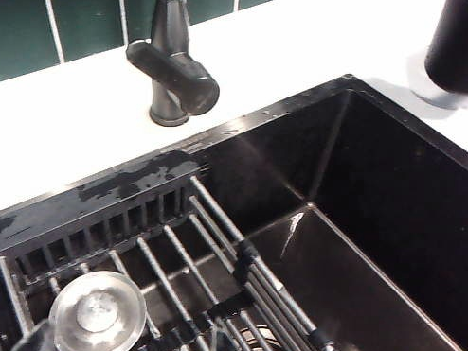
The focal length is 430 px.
(1) To drag a selection box from the center of the round metal drain strainer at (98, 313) to the center of the faucet in top-origin pixel coordinates, would the y displacement be positive or negative?
Solution: negative
(2) After a horizontal flip of the picture, which one should I tell a viewer is the rightmost, the round metal drain strainer or the faucet?
Solution: the round metal drain strainer
(3) Which way, left or right in the camera's view, would the faucet move if kicked on the side turned toward the round metal drain strainer?
Solution: right
